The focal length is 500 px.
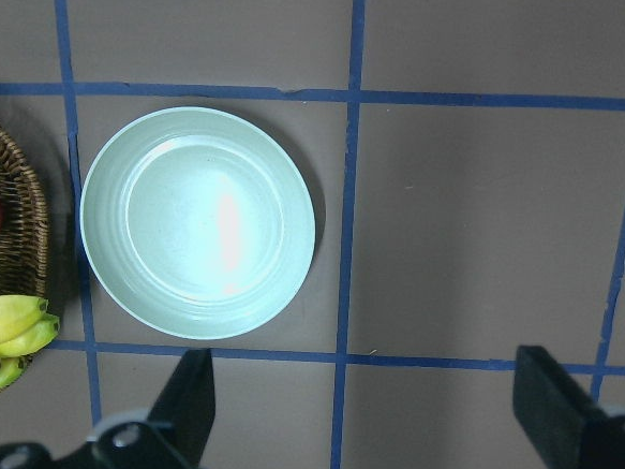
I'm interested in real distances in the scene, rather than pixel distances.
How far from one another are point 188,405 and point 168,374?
38.8 cm

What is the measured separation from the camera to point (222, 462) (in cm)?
50.2

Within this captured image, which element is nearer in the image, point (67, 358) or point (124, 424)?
point (124, 424)

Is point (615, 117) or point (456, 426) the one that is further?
point (456, 426)

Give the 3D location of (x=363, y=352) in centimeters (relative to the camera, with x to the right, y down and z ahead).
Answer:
(4.8, 10.9, 46.2)

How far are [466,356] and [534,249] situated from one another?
115 mm

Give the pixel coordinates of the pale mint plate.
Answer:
(198, 221)

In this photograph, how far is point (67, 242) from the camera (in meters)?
0.46

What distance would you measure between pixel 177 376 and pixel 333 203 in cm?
31.4

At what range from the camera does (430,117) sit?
1.336 ft

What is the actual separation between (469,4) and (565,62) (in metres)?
0.09

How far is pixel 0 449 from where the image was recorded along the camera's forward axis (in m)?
0.10

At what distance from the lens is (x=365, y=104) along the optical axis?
16.09 inches

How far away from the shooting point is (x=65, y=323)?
18.68 inches

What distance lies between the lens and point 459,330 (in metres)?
0.45

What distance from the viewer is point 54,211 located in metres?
0.45

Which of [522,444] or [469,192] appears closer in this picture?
[469,192]

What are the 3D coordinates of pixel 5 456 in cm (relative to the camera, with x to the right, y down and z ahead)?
(-5.6, 4.1, 9.3)
